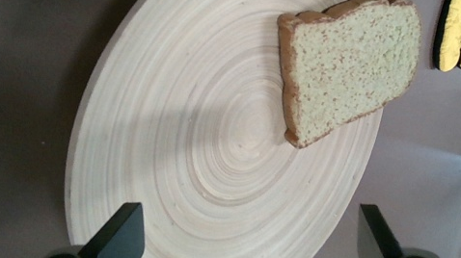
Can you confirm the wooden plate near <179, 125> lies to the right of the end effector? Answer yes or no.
No
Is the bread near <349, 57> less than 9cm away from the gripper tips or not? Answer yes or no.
No
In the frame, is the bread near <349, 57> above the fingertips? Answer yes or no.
Yes
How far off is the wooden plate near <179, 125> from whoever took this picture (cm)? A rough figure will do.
24
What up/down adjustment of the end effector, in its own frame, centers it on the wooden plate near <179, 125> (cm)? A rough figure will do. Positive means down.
-3
